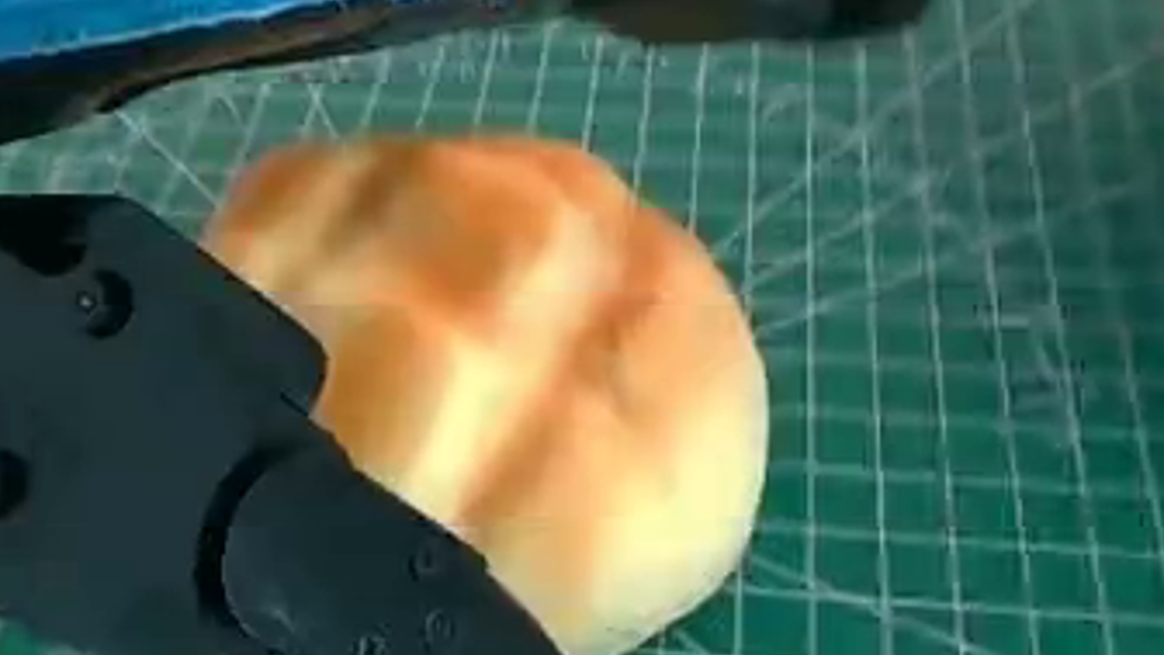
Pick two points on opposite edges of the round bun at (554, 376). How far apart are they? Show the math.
Physical size ~ 7.3 cm
Endpoints: (306, 144), (744, 554)
Apparent size = sqrt((744 - 306)**2 + (554 - 144)**2) = 600 px
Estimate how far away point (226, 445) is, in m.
0.089
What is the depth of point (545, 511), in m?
0.142
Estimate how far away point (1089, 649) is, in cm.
17.5
